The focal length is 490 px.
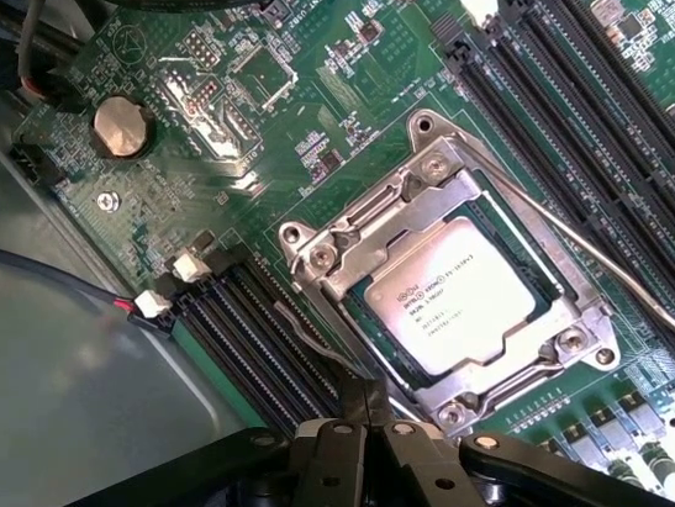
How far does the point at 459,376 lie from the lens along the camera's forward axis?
15.7cm

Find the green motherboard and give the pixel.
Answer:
[301,88]

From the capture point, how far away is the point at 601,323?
0.153 metres

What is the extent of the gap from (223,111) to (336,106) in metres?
0.038

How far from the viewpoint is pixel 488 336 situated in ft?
0.504

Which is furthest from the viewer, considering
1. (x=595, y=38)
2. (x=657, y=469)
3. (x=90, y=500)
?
(x=657, y=469)

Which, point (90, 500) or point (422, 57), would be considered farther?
point (422, 57)

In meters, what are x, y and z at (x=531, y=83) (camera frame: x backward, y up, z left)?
(-0.142, 0.049, -0.056)

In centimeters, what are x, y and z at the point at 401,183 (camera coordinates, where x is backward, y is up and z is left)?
(-15.2, 2.2, -2.0)

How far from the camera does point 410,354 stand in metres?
0.158

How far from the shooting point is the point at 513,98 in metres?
0.145

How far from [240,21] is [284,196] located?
0.188 ft

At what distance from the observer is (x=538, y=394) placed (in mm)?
162

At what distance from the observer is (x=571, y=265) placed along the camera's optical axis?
152 millimetres

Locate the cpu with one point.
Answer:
(454, 299)

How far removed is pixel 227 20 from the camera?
0.156m

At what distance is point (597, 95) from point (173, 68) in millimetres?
132

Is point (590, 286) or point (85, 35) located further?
point (85, 35)

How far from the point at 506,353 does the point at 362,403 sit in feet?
0.177
